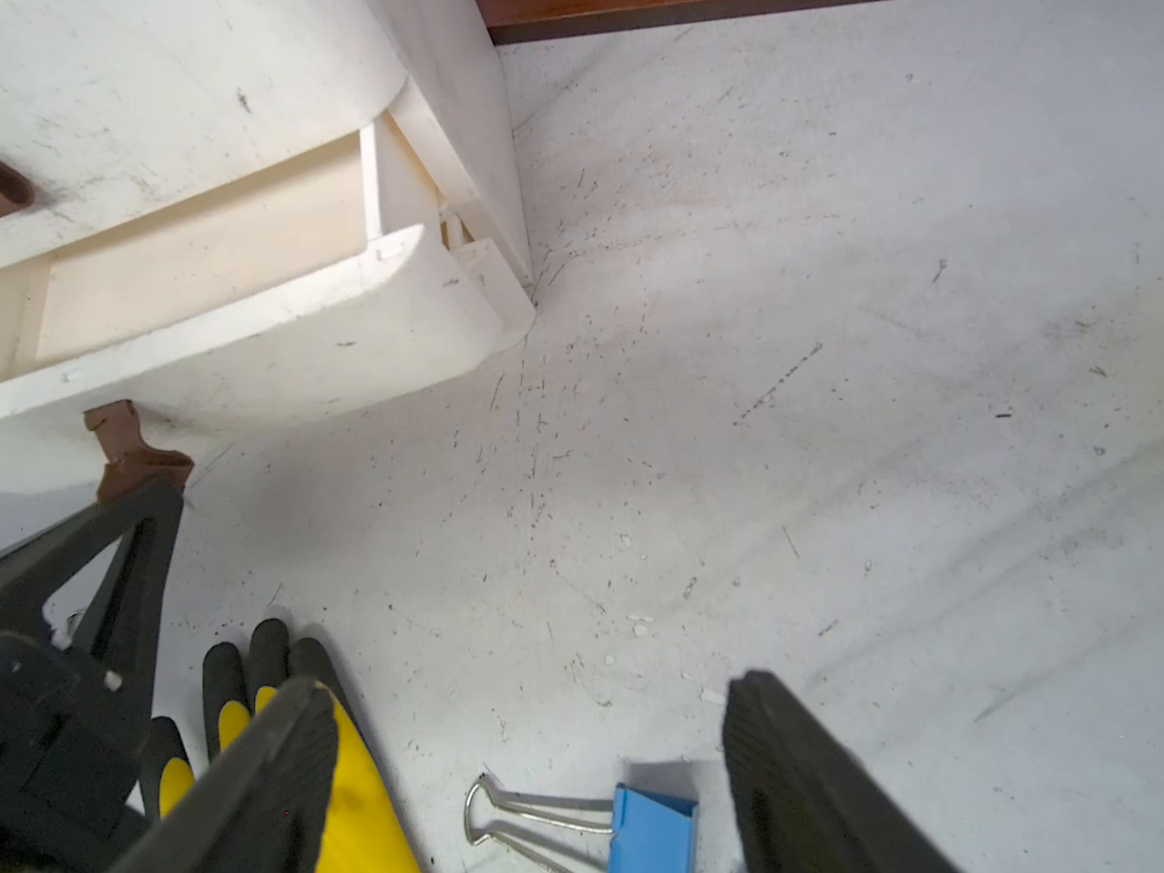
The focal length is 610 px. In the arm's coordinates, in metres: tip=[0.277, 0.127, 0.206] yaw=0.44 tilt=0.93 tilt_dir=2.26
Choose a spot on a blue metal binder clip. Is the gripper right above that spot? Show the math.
Blue metal binder clip: at (651, 828)
Spot straight below the gripper: (664, 675)
Error right in the picture ≈ -0.006 m
Error up in the picture ≈ -0.049 m
Picture right, in the arm's axes = (cos(yaw), sin(yaw)) = (cos(0.44), sin(0.44)) = (0.905, 0.426)
Picture up, in the arm's axes = (-sin(yaw), cos(yaw)) = (-0.426, 0.905)
Move = error right * picture right + error up * picture up = -0.006 * (0.905, 0.426) + (-0.049) * (-0.426, 0.905) = (0.015, -0.047) m
Goal = tip + move = (0.277, 0.127) + (0.015, -0.047) = (0.292, 0.080) m
Length of the move = sqrt(0.015^2 + (-0.047)^2) = 0.049 m
Lined up (within 0.02 m)? 0.049 >= 0.02, so no
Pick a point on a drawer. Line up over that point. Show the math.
Drawer: at (287, 300)
Spot straight below the gripper: (664, 675)
Error right in the picture ≈ -0.096 m
Error up in the picture ≈ 0.105 m
Picture right, in the arm's axes = (cos(yaw), sin(yaw)) = (cos(0.44), sin(0.44)) = (0.905, 0.426)
Picture up, in the arm's axes = (-sin(yaw), cos(yaw)) = (-0.426, 0.905)
Move = error right * picture right + error up * picture up = -0.096 * (0.905, 0.426) + 0.105 * (-0.426, 0.905) = (-0.132, 0.054) m
Goal = tip + move = (0.277, 0.127) + (-0.132, 0.054) = (0.145, 0.181) m
Length of the move = sqrt((-0.132)^2 + 0.054^2) = 0.143 m
Lined up before moving (within 0.02 m)? 0.143 >= 0.02, so no
